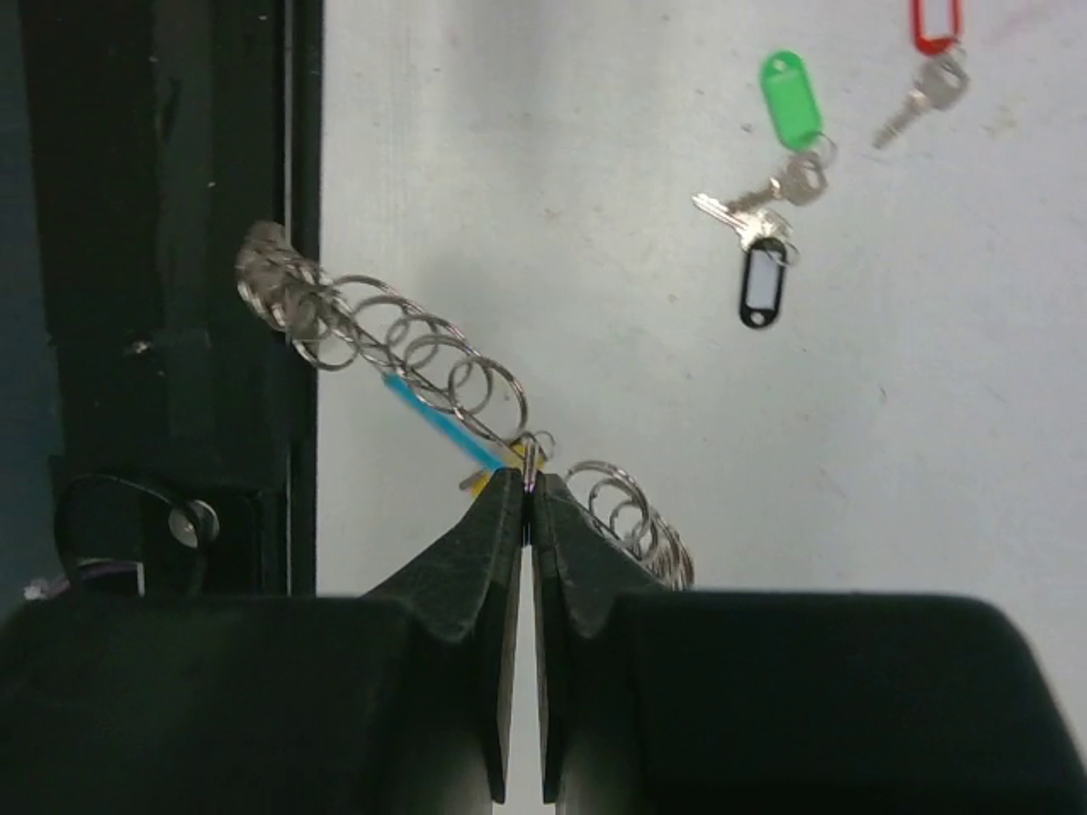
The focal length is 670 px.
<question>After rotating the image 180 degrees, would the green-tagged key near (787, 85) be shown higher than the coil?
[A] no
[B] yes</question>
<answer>A</answer>
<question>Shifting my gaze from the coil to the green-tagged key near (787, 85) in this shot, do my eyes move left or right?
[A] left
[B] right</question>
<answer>B</answer>
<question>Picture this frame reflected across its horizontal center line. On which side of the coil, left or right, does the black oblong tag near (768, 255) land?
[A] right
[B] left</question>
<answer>A</answer>
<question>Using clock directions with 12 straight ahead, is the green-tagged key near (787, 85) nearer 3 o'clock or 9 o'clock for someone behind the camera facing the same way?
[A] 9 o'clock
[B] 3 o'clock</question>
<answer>B</answer>
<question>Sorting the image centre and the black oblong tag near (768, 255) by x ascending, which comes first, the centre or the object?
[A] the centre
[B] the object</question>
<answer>A</answer>
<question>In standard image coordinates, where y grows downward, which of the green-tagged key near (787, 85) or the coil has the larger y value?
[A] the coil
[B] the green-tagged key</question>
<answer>A</answer>
